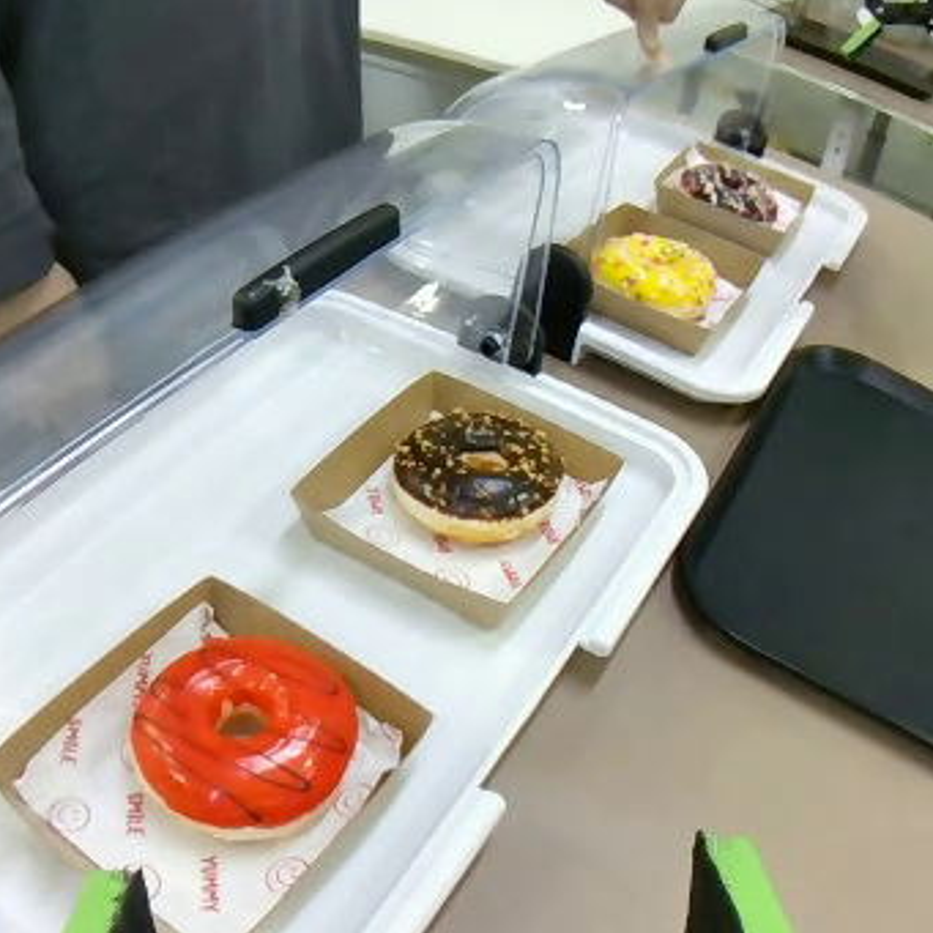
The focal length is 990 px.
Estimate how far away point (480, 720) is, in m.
0.448
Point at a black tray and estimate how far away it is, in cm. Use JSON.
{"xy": [887, 543], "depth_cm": 56.7}
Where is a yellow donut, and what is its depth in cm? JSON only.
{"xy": [655, 269], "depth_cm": 69.2}
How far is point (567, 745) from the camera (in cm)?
45.4
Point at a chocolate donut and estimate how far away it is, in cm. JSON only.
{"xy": [471, 474], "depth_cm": 53.2}
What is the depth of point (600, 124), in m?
0.543
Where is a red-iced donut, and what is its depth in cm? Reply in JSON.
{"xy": [247, 726], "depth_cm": 41.2}
